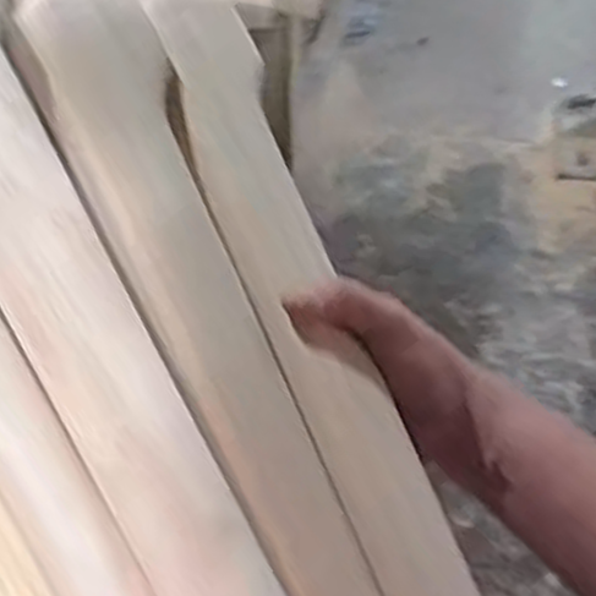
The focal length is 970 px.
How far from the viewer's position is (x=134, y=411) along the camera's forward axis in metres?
0.352

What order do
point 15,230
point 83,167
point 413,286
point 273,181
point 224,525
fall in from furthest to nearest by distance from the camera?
point 413,286, point 273,181, point 83,167, point 15,230, point 224,525

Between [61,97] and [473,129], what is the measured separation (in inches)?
77.72

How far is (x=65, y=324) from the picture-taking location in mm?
364

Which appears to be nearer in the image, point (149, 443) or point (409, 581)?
point (149, 443)

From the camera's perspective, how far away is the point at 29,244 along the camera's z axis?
1.234 feet

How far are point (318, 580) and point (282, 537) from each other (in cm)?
2.2

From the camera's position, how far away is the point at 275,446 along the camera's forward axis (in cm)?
40.1

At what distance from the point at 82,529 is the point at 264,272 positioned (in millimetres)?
153

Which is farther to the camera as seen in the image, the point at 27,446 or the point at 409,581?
the point at 409,581

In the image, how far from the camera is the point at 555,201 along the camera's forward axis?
2.184 m

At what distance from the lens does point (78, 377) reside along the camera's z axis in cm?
35.6

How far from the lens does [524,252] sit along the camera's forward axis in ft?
6.855

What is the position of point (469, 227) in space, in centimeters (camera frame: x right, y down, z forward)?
(37.5, -15.5, 213.8)

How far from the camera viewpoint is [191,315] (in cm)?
40.9

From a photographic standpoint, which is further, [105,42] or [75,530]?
[105,42]

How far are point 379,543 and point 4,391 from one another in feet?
0.535

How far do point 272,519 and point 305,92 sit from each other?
1.902m

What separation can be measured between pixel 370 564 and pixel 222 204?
180 mm

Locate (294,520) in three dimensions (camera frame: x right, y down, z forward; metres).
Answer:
(-0.002, 0.090, 0.390)

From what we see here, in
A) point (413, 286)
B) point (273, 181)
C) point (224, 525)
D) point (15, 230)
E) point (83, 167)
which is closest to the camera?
point (224, 525)

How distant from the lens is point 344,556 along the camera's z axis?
0.394 meters

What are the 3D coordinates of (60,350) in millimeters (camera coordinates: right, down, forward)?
(-89, 20, 360)
